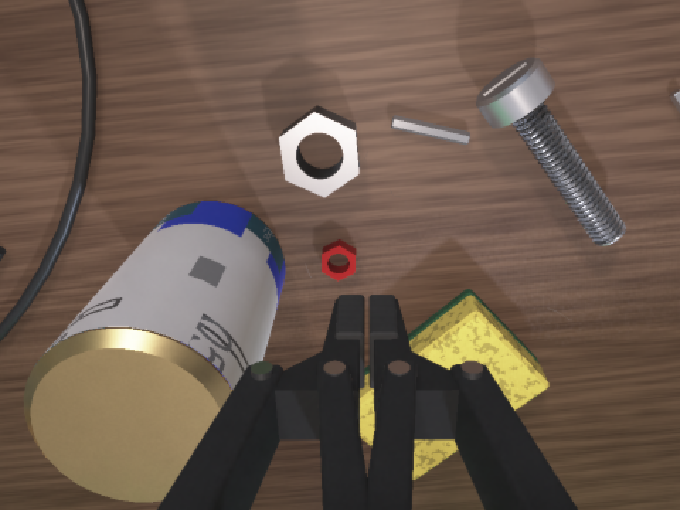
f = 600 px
What's the remaining forward stroke to the driver bit? Reply in plain English.
The driver bit lies ahead of the gripper tips, along the gripper axis, by 125 millimetres.

How should the jaws travel relative to themselves to get to the nut at (312, 173)? Reply in plain English.
The hand-frame displacement from the fingertips to the nut at (312, 173) is 24 millimetres to the left, 1 millimetre up and 118 millimetres forward.

Which way, and how far, should the hand shift sideways to be centered on the driver bit? Reply in plain English.
To be in line with the driver bit, the fingertips should slide 28 millimetres to the right.

Which one are the fingertips closer to: the can or the nut at (335, 269)? Reply in plain English.
From the fingertips, the nearer of the can and the nut at (335, 269) is the can.

